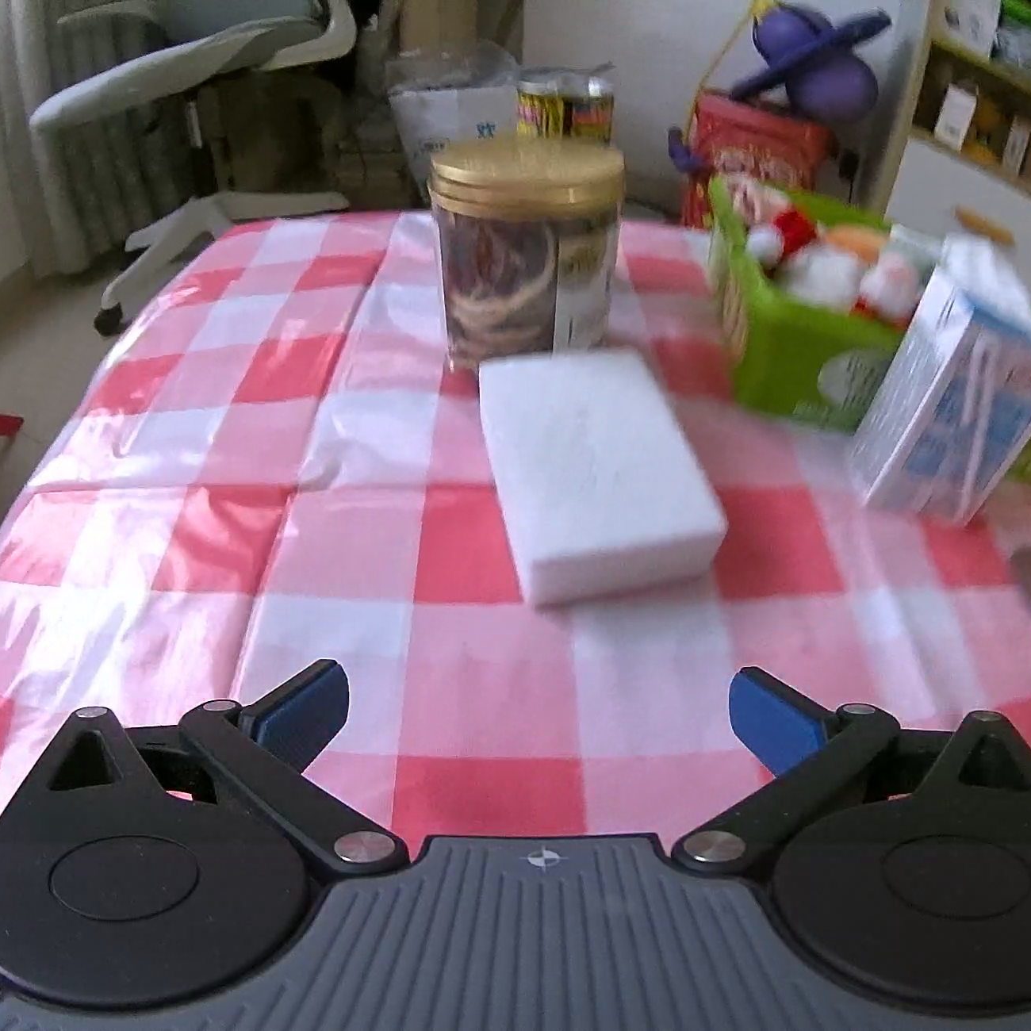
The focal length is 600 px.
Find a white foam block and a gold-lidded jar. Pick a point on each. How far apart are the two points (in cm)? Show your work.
White foam block: at (607, 503), depth ≈ 18.9 cm
Gold-lidded jar: at (524, 212), depth ≈ 19.5 cm
Gap in the image plane ≈ 11.2 cm
Depth gap = 19.5 − 18.9 = 0.6 cm
Total distance = √(gap in the image plane² + depth gap²) = √(11.2² + 0.6²) = 11.2 cm
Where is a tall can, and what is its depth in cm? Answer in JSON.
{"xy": [559, 101], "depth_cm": 23.3}
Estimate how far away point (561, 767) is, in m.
0.163
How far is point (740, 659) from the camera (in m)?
0.187
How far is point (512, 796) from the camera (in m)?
0.156
